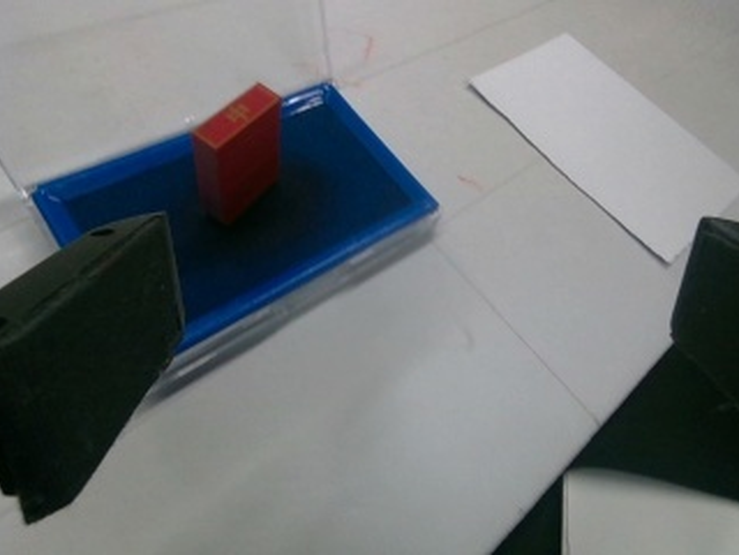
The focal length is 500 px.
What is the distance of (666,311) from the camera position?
229mm

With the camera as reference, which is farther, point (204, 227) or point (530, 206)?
point (530, 206)

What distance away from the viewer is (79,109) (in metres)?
0.225

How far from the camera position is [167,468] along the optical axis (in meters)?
0.163

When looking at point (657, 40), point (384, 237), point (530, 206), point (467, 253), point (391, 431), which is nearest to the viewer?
point (391, 431)

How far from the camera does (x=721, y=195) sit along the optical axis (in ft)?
0.900

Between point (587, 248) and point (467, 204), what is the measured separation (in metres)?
0.062

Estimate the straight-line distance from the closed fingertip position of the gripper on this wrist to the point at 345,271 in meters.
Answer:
0.094

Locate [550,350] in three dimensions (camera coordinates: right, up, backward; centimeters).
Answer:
(7.6, -3.1, -20.7)

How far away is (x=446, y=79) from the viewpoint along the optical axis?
0.278m

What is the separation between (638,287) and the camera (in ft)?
0.760

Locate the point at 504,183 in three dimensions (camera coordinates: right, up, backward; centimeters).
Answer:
(6.8, 4.7, -24.8)

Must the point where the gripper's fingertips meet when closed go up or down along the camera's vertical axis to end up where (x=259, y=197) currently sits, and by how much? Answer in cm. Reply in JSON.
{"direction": "up", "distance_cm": 2.7}

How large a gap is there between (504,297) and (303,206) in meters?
0.094

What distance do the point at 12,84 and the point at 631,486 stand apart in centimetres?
30.8

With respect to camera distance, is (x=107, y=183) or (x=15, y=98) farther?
(x=15, y=98)

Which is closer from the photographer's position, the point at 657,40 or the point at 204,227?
the point at 204,227

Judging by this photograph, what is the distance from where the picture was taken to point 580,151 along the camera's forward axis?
0.270 m

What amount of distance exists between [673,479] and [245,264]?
18.7 centimetres

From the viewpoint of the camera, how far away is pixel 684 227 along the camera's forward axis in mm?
256

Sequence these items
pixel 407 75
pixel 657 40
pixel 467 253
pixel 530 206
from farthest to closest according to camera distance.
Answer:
pixel 657 40 → pixel 407 75 → pixel 530 206 → pixel 467 253

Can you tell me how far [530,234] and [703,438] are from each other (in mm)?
114

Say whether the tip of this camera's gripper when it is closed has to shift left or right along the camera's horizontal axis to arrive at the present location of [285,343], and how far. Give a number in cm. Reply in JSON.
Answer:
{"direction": "left", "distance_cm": 4.1}

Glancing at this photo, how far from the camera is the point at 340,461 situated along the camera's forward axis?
0.172 meters

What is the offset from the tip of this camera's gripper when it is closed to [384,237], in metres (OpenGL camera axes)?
(-0.004, 0.012, -0.096)

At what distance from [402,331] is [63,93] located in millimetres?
183

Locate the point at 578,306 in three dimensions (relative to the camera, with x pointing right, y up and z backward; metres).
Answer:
(0.094, -0.013, -0.220)
